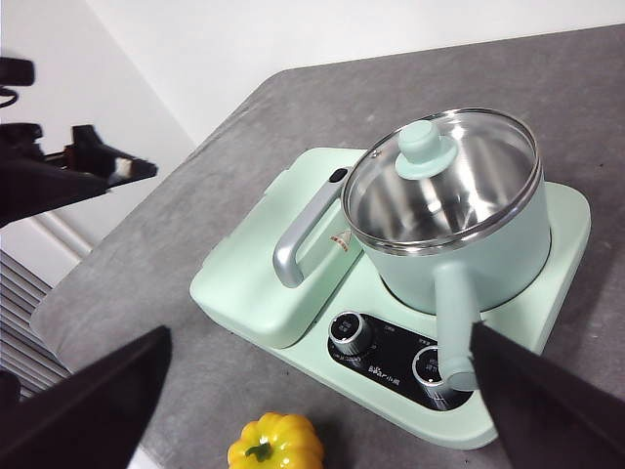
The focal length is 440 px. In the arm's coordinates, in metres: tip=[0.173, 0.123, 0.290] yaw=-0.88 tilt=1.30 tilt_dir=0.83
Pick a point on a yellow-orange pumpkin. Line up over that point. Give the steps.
Yellow-orange pumpkin: pixel (275, 442)
Going straight down, the gripper lands: below the picture
Offset right in the picture ≈ -0.150 m
Offset up in the picture ≈ 0.098 m
Picture right, in the arm's axes = (cos(yaw), sin(yaw)) = (cos(-0.88), sin(-0.88)) = (0.637, -0.771)
Picture up, in the arm's axes = (-sin(yaw), cos(yaw)) = (0.771, 0.637)
Move = offset right · picture right + offset up · picture up = -0.150 · (0.637, -0.771) + 0.098 · (0.771, 0.637) = (-0.020, 0.178) m
Target = tip + move = (0.173, 0.123) + (-0.020, 0.178) = (0.153, 0.301) m
Length of the move = √((-0.020)² + 0.178²) = 0.179 m
Lined up already (within 0.02 m)? 0.179 ≥ 0.02, so no
